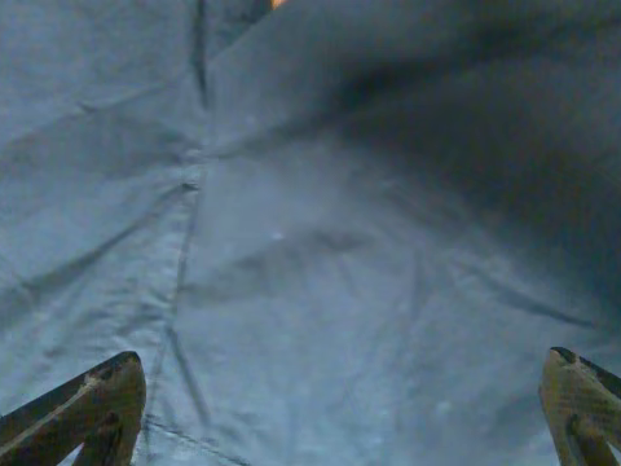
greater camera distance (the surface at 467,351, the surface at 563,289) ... the surface at 467,351
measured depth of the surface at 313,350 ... 25.1 centimeters
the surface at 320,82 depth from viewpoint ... 23.1 centimeters
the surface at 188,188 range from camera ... 26.0 centimeters
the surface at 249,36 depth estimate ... 24.6 centimeters
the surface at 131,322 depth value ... 26.5 centimeters
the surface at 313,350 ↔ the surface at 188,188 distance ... 12.4 centimeters
